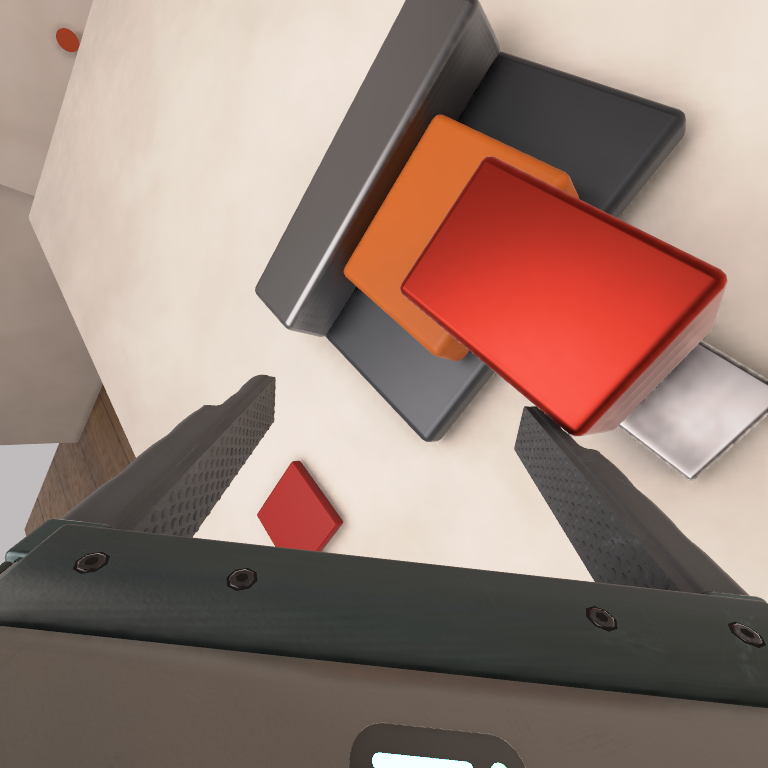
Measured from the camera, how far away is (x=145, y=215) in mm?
821

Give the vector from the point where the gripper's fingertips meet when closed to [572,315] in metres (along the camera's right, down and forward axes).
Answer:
(0.072, -0.043, -0.033)

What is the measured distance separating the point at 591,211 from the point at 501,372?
0.076 m

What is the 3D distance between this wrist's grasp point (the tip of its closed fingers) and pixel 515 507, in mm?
216

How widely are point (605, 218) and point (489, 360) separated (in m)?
0.074

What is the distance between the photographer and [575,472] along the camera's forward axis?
145mm

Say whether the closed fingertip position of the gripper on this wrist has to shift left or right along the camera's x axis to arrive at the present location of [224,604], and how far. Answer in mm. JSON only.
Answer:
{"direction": "left", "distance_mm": 30}

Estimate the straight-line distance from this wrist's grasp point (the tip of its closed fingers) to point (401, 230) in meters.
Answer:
0.214

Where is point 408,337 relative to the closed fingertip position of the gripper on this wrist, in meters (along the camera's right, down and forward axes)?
(0.017, -0.060, 0.202)

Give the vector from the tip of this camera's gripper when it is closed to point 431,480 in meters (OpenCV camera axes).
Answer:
(0.041, 0.082, 0.211)

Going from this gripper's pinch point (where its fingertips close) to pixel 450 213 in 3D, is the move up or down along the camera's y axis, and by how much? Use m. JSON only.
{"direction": "up", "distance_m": 0.101}

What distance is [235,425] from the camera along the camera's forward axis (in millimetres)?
152

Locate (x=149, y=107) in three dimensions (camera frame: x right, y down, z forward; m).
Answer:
(-0.472, -0.556, 0.843)

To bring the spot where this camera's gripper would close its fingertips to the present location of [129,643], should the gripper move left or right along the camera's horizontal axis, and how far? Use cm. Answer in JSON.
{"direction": "left", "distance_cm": 4.0}

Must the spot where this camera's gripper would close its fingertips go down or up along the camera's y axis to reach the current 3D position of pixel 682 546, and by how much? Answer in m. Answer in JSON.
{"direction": "down", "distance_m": 0.027}

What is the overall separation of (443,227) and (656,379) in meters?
0.131

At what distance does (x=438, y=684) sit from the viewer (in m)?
0.054

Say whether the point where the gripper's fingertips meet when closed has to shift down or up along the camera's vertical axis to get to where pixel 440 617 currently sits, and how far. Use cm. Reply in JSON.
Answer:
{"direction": "down", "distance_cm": 2.1}

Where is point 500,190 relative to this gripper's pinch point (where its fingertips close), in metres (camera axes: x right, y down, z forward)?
(0.048, -0.105, -0.011)

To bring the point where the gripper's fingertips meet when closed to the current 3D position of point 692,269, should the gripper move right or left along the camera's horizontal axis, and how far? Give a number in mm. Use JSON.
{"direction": "right", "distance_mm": 105}
